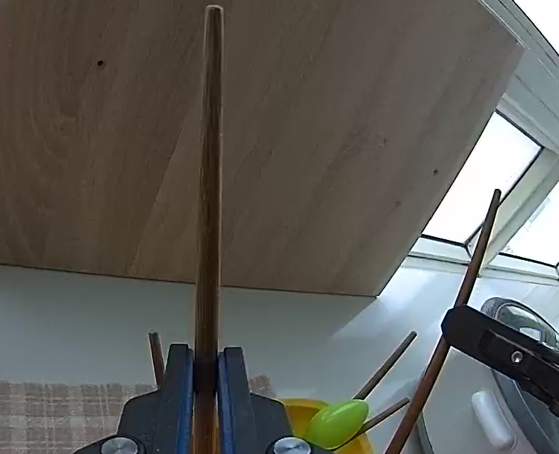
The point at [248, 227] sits 18.8 in from the camera.
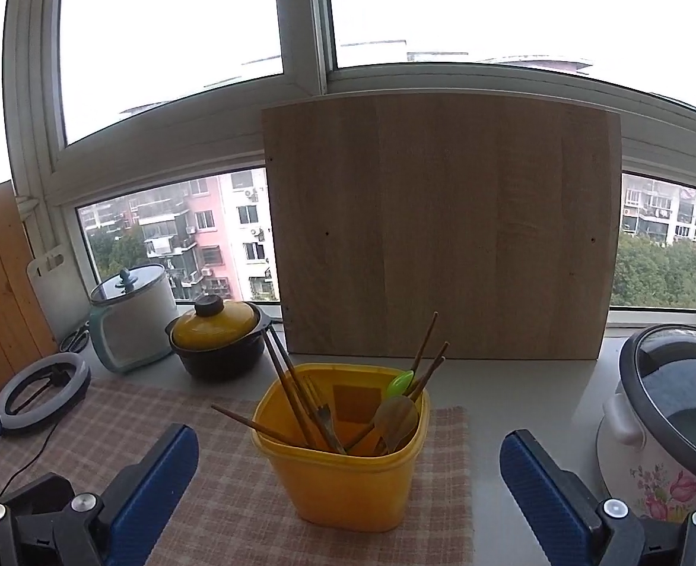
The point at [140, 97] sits 23.1 in from the camera.
